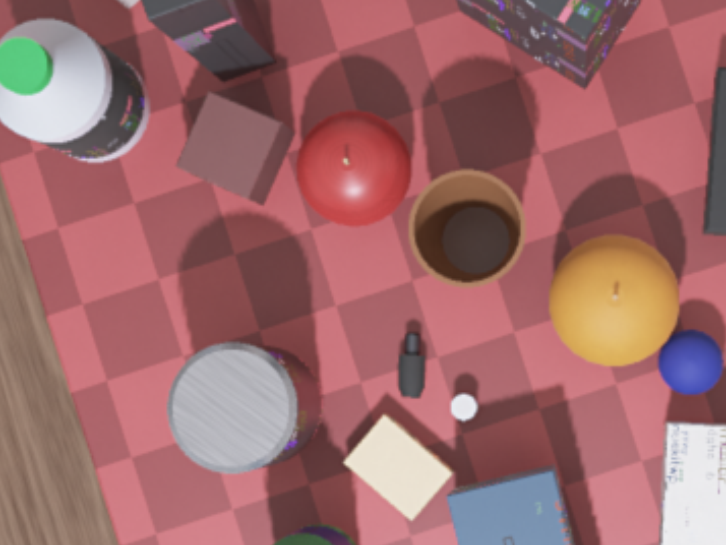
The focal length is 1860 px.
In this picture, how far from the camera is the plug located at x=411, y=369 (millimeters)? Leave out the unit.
1136
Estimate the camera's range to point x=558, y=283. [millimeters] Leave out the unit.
1091
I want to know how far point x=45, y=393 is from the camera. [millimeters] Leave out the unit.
2051
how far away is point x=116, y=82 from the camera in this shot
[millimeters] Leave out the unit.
1100
